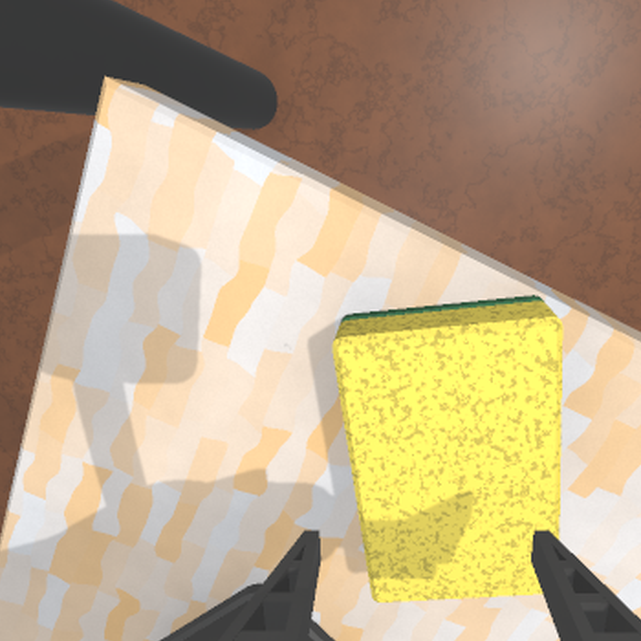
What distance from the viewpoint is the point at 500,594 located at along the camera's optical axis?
6.79 inches

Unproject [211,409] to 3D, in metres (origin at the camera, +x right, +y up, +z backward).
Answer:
(-0.037, -0.032, -0.197)

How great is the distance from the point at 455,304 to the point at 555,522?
2.99 inches

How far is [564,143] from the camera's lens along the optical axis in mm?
932

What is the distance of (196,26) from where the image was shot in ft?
3.201

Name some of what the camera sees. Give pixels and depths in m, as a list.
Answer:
- sponge (453,444): 0.159 m

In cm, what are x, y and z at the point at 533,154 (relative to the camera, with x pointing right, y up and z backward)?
(36.5, 27.5, -94.4)

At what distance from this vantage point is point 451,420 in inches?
6.18

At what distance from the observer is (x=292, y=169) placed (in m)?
0.172

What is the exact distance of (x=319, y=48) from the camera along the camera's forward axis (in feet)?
3.132

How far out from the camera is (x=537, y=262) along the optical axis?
99.1cm

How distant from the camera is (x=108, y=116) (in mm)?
174
